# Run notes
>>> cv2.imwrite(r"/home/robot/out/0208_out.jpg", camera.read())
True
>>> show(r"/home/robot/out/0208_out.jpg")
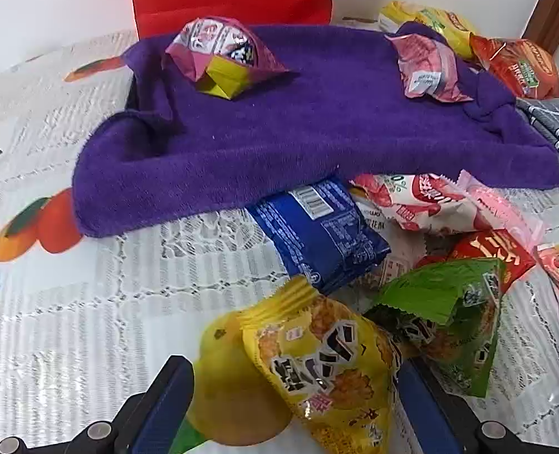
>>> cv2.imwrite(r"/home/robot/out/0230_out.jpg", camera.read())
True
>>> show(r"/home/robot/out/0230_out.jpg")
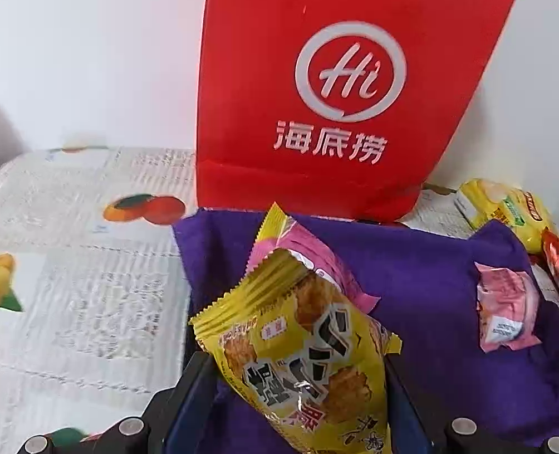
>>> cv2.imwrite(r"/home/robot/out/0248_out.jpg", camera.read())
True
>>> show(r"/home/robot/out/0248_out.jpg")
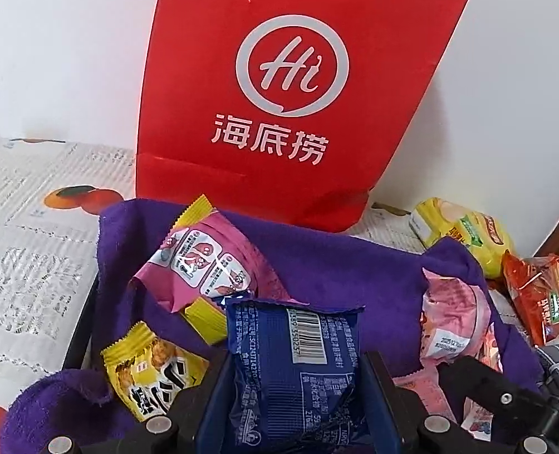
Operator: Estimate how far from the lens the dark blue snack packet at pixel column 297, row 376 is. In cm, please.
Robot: About 10.2 cm.
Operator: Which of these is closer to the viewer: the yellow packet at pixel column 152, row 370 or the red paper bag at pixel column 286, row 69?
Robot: The yellow packet.
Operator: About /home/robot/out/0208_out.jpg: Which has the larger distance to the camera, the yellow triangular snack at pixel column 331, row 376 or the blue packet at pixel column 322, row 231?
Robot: The blue packet.
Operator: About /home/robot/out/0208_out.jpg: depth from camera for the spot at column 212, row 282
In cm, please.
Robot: About 17.1 cm.
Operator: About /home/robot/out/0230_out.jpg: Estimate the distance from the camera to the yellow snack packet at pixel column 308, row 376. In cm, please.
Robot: About 9.1 cm.
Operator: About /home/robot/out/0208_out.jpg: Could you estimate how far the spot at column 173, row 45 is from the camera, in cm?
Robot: About 21.4 cm.
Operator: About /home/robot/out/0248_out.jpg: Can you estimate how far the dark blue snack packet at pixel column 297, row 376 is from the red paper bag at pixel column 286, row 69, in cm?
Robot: About 21.7 cm.
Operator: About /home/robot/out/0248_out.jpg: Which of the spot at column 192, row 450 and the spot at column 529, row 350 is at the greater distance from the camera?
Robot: The spot at column 529, row 350.
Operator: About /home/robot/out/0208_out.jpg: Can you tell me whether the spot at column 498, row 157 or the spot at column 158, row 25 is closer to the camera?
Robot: The spot at column 498, row 157.
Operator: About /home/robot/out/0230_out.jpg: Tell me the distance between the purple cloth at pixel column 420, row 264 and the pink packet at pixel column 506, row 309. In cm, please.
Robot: About 9.2 cm.
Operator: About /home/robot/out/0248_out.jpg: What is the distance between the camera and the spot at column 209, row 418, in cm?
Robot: About 7.4 cm.
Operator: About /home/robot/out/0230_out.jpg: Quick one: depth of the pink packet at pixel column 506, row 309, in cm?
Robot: About 24.0 cm.
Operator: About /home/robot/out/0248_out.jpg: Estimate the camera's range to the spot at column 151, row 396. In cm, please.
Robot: About 12.5 cm.
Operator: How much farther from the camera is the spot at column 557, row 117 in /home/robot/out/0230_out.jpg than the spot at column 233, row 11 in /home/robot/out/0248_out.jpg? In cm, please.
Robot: 16.1 cm.
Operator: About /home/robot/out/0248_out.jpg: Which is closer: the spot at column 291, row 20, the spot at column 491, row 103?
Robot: The spot at column 291, row 20.
